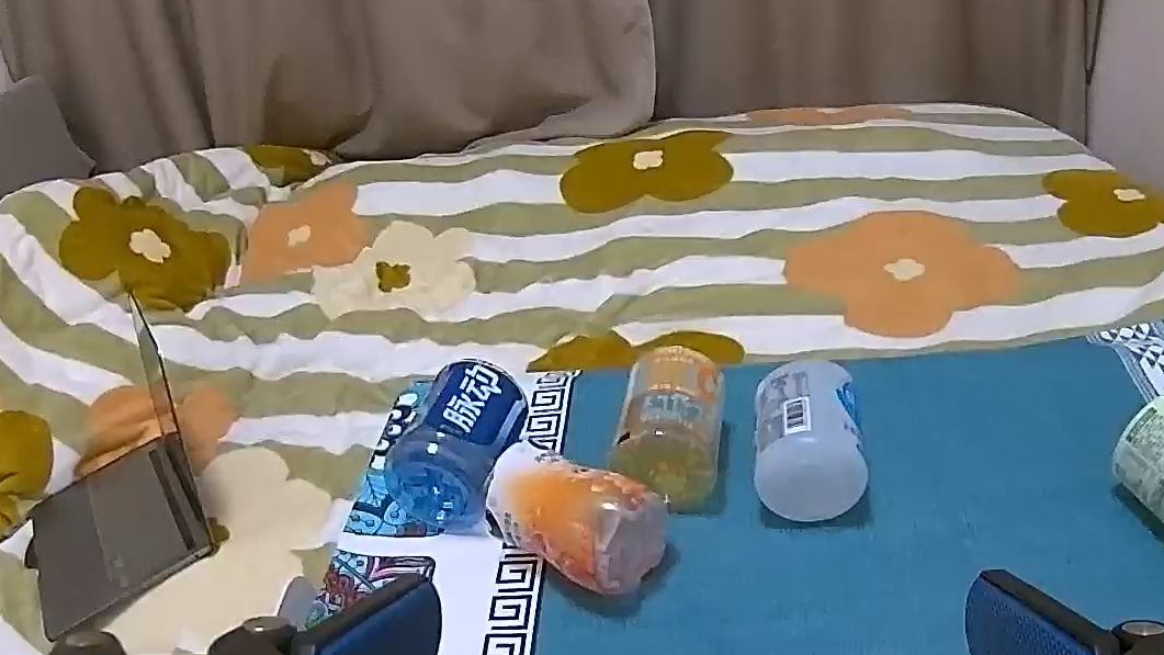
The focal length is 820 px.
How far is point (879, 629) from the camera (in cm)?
38.1
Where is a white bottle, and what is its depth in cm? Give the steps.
Position in the image: (813, 473)
Opposite edges: (810, 361), (810, 521)
Span in pixels = 521 - 361 = 160 px
Real span: about 8.8 cm
Distance from the camera = focal length * real span / span in pixels = 820 * 8.8 / 160 = 45.1 cm
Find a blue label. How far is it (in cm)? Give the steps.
Position in the image: (477, 403)
Opposite edges: (433, 387), (520, 418)
Span in pixels = sqrt((520 - 433)^2 + (418 - 387)^2) = 92 px
Real span: about 5.4 cm
Distance from the camera = focal length * real span / span in pixels = 820 * 5.4 / 92 = 48.1 cm
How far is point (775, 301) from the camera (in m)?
0.94
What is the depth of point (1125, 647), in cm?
9.5
